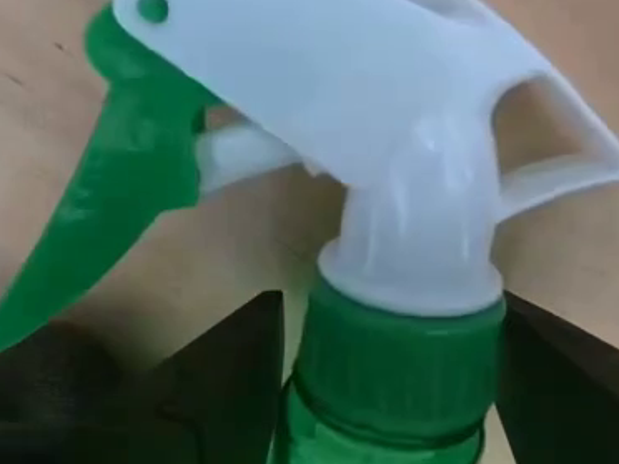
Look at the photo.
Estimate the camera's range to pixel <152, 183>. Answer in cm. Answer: Pixel <152, 183> sits about 7.2 centimeters away.
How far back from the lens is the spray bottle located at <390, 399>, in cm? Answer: It's 7.4 centimeters away.
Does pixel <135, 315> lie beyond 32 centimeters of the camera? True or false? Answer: false
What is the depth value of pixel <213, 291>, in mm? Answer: Somewhere near 120 millimeters.
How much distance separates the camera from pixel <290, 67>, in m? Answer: Its depth is about 0.064 meters.
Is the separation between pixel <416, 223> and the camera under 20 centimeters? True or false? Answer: true
